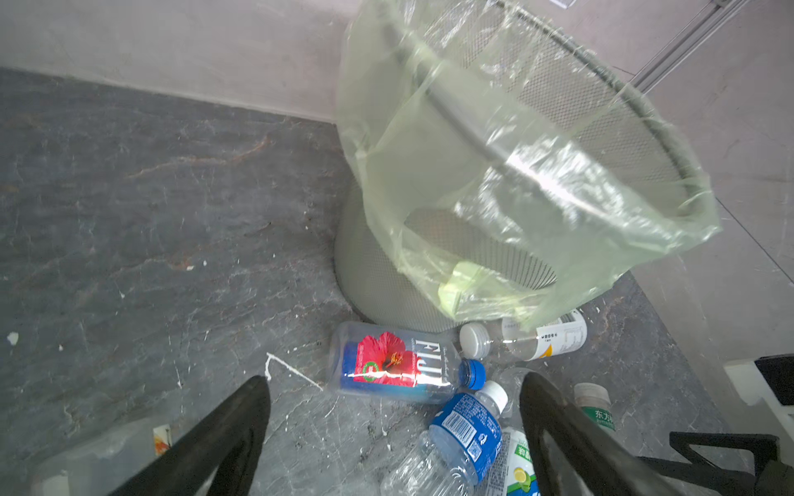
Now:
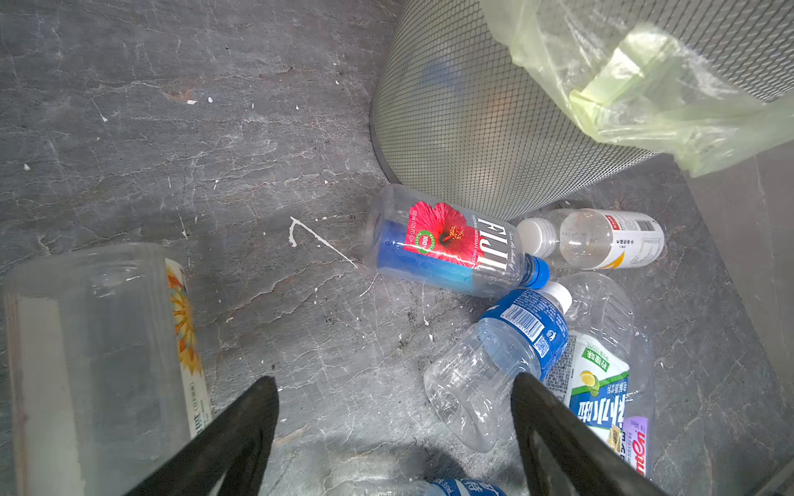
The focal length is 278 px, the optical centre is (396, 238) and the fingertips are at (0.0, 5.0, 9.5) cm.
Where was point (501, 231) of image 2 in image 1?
[436, 348]
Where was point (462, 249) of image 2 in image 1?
[402, 372]
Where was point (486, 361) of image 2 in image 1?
[436, 465]
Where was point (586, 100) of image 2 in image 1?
[448, 292]
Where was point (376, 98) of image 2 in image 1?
[337, 238]
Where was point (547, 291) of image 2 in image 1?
[485, 391]
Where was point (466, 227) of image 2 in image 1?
[405, 352]
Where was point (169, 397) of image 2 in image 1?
out of view
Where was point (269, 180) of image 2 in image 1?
[249, 323]
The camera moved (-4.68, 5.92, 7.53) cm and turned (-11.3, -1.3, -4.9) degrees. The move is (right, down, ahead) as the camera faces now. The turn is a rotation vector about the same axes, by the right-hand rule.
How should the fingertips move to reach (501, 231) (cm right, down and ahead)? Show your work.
Same point in image 1: (436, 348)
Lens distortion: small
Corrected for the turn = (436, 348) rotated by (11.3, 1.3, 4.9) degrees = (433, 292)
Disparity in x = 433 − 501 = -68 px
Pixels from centre = 433 − 396 = 37 px
Depth = (focal length × move right − pixels from centre × move ahead) / disparity = (278 × (-4.68) − 37 × 7.53) / (-68) = (-1301.04 − 278.61) / (-68) = -1579.65 / (-68) = 23.2 cm
Right of the camera = (x − centre x) × depth / focal length = (501 − 396) × 23.2 / 278 = 8.8 cm
Down from the camera = (y − centre y) × depth / focal length = (231 − 238) × 23.2 / 278 = -0.6 cm
Offset = (right, down, depth) − fingertips = (8.8, -0.6, 23.2) − (0.0, 5.0, 9.5) = (8.8, -5.6, 13.7) cm
Would closing now pinch that exact spot? no
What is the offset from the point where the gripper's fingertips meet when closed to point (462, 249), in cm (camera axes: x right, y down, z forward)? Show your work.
Same point in image 1: (402, 372)
Lens distortion: small
Corrected for the turn = (402, 372) rotated by (11.3, 1.3, 4.9) degrees = (399, 310)
Disparity in x = 399 − 462 = -63 px
Pixels from centre = 399 − 396 = 3 px
Depth = (focal length × move right − pixels from centre × move ahead) / disparity = (278 × (-4.68) − 3 × 7.53) / (-63) = (-1301.04 − 22.59) / (-63) = -1323.63 / (-63) = 21.0 cm
Right of the camera = (x − centre x) × depth / focal length = (462 − 396) × 21.0 / 278 = 5.0 cm
Down from the camera = (y − centre y) × depth / focal length = (249 − 238) × 21.0 / 278 = 0.8 cm
Offset = (right, down, depth) − fingertips = (5.0, 0.8, 21.0) − (0.0, 5.0, 9.5) = (5.0, -4.2, 11.5) cm
Would closing now pinch that exact spot? no
